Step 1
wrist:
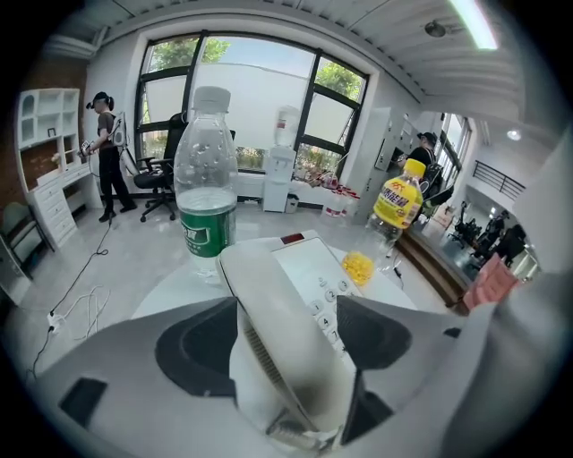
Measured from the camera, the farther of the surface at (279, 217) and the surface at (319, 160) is the surface at (319, 160).
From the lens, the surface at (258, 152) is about 194 centimetres away.
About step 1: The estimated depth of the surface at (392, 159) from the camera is 159 centimetres.
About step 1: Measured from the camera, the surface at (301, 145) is 195 centimetres away.
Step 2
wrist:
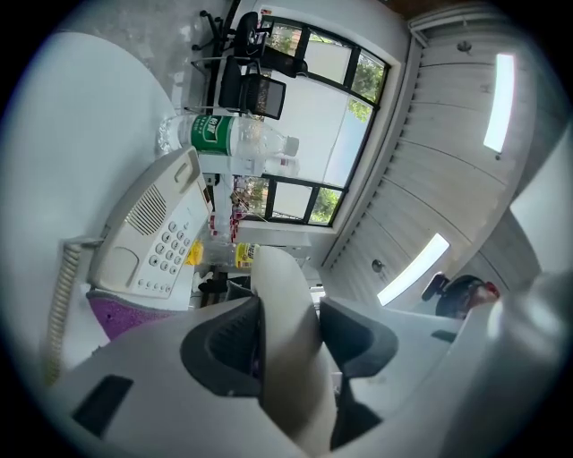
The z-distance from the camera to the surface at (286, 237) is 253 centimetres.
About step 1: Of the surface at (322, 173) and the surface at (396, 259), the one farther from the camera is the surface at (322, 173).
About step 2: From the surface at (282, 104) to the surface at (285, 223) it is 211 centimetres.
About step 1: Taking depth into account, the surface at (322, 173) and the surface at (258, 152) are 113 centimetres apart.
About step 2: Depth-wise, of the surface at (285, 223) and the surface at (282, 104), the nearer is the surface at (282, 104).
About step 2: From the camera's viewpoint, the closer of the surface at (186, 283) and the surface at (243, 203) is the surface at (186, 283).
